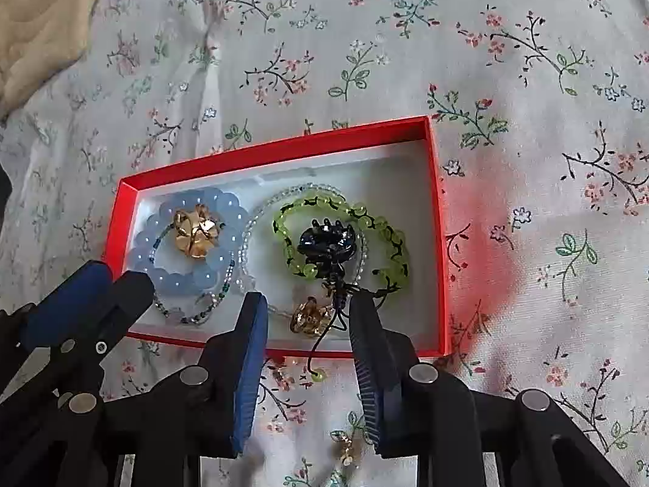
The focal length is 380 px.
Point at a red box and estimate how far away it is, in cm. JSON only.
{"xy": [404, 130], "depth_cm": 16.3}
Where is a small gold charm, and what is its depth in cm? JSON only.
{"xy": [197, 232], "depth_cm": 19.6}
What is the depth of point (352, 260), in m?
0.167
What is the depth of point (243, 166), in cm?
20.1
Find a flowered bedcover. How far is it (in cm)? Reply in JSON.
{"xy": [597, 28], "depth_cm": 17.6}
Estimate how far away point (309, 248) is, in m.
0.168
